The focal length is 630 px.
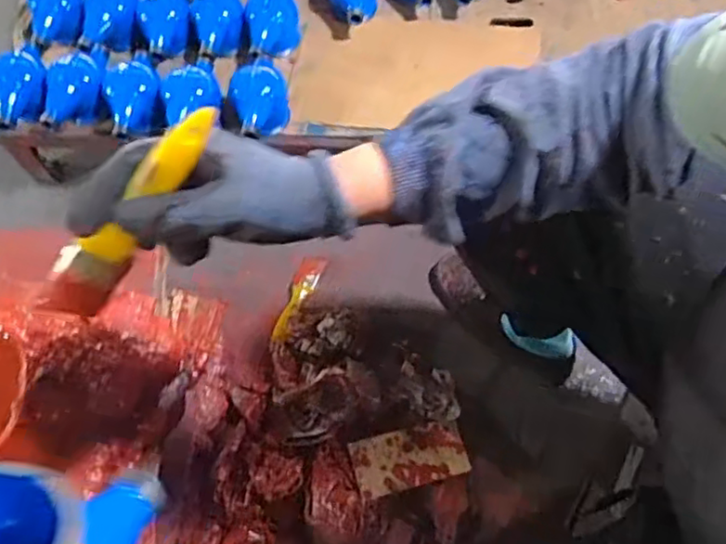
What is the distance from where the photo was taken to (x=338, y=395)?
0.839m

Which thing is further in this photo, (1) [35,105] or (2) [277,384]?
(1) [35,105]

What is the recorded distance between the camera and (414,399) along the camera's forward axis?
88.8 cm

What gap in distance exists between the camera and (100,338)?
0.569m

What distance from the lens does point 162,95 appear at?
3.175ft

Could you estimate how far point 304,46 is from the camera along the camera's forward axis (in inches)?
42.49

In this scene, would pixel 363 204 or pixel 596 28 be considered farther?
pixel 596 28

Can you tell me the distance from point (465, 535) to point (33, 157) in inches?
37.43

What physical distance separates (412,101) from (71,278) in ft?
2.643

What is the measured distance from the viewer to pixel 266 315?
999 millimetres

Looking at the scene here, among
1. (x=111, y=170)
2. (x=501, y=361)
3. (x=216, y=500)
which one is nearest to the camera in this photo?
(x=111, y=170)

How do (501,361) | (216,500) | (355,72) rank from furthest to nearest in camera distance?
(355,72)
(501,361)
(216,500)

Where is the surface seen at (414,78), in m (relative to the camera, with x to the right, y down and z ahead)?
(0.090, -0.337, 1.093)

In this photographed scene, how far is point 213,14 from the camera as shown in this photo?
3.515 ft

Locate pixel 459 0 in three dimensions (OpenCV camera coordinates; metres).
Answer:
(0.170, -0.481, 1.112)

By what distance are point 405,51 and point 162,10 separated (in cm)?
42.3

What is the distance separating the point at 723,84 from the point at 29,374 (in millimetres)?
517

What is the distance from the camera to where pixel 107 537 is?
264mm

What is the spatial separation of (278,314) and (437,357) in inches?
10.32

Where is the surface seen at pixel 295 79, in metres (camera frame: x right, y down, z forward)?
(-0.114, -0.327, 1.066)

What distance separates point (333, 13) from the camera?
3.763 feet

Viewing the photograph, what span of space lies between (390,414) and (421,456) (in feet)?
0.232
